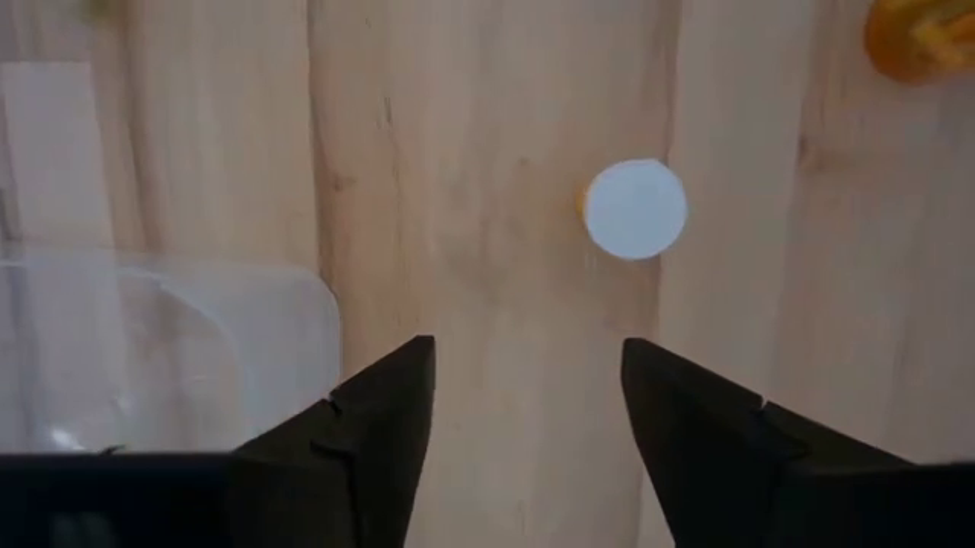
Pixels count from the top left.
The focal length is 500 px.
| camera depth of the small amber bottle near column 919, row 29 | 15.6 centimeters |
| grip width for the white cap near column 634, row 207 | 2.7 centimeters |
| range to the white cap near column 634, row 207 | 13.1 centimeters |
